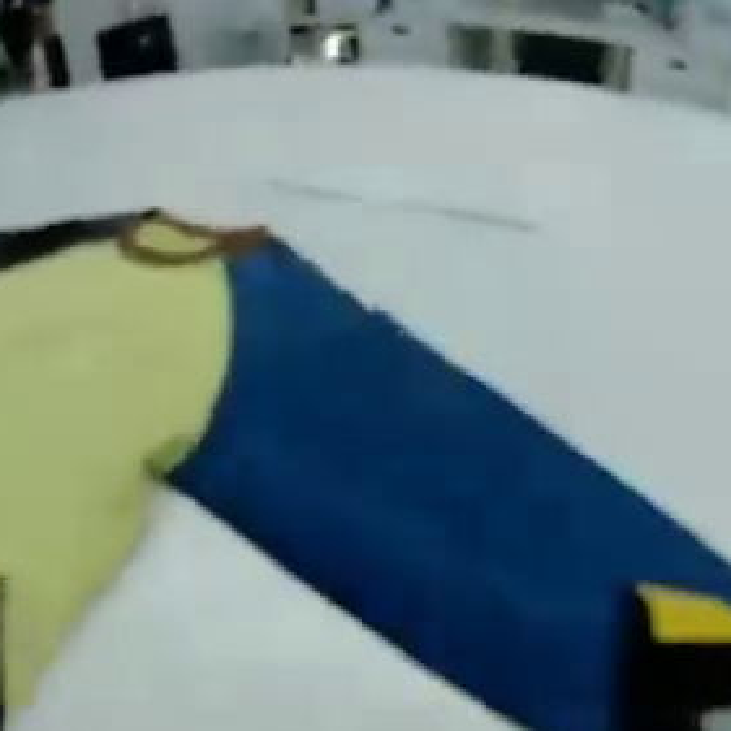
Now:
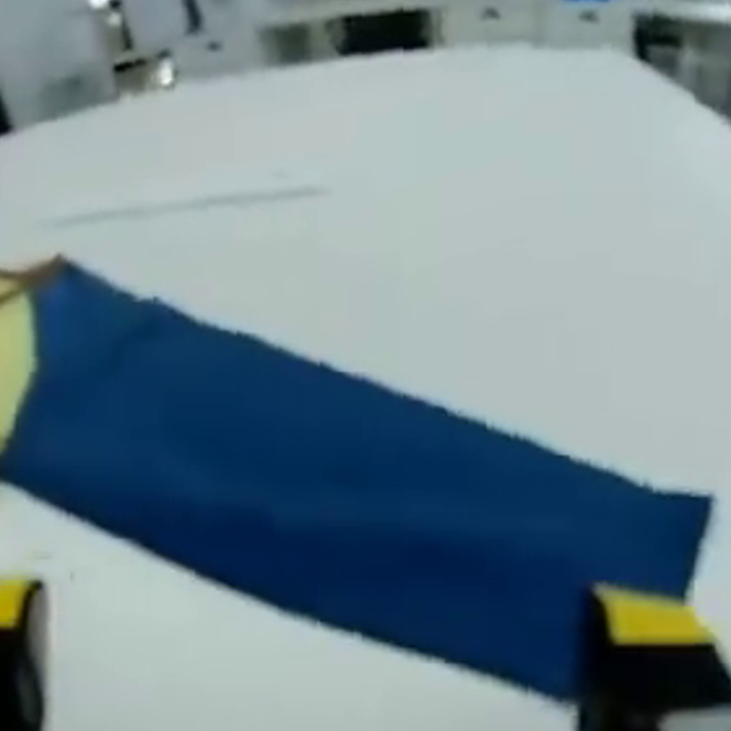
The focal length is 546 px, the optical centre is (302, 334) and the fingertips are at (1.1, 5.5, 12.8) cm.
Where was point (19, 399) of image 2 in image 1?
[215, 393]
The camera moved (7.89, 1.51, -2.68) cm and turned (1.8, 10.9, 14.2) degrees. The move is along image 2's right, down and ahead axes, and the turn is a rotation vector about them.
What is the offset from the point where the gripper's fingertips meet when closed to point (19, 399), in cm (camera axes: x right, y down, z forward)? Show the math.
In image 1: (215, 393)
Lens distortion: too large to triangulate
Depth by eye ~ 28.3 cm
Right of the camera ~ -16.3 cm
Down from the camera ~ 3.7 cm
Offset = (right, down, depth) - fingertips = (-16.3, 3.7, 28.3) - (1.1, 5.5, 12.8) = (-17.4, -1.8, 15.5) cm
Between the fingers? no
